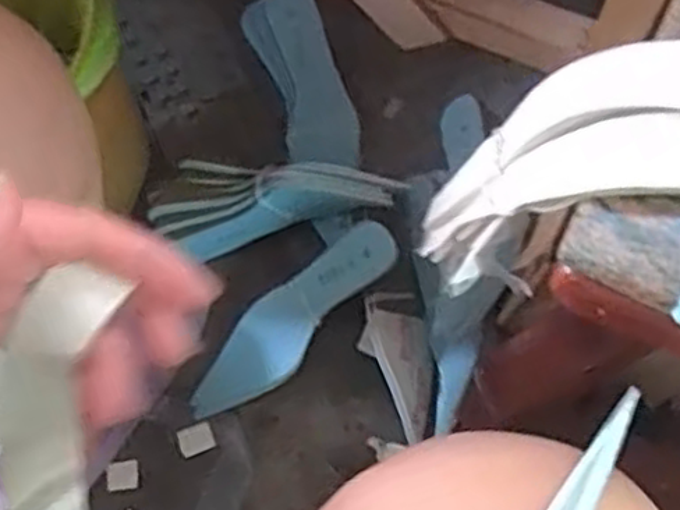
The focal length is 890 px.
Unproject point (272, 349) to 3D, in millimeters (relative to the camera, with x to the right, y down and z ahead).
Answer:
(-64, 90, 850)

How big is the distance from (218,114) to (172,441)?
0.350 m

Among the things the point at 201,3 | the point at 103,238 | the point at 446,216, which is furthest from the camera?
the point at 201,3

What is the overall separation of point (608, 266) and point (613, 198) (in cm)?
3.3

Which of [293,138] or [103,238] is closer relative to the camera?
[103,238]

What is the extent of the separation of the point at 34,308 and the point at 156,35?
0.764m

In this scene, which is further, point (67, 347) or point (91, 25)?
point (91, 25)

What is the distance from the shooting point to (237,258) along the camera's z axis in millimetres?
909

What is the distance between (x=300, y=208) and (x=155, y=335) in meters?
0.568

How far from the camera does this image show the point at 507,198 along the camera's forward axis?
450 mm

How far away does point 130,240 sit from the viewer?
28.8 cm

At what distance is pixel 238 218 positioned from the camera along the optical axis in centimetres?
87.0

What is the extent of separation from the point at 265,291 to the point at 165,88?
27.5cm

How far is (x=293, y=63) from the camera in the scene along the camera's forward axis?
916 millimetres

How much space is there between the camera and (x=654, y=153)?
1.352 feet

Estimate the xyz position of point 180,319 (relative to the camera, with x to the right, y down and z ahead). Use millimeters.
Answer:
(-53, 22, 296)

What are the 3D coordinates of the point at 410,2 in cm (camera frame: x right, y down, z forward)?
(6.1, -21.8, 77.0)

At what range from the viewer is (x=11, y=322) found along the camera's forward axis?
1.008ft

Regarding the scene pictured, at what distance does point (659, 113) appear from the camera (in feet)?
1.351

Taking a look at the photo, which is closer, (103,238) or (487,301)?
(103,238)

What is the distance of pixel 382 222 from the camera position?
2.783 ft

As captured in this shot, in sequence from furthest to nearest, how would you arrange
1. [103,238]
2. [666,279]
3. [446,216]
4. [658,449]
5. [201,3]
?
[201,3], [658,449], [446,216], [666,279], [103,238]

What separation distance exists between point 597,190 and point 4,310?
0.267 m
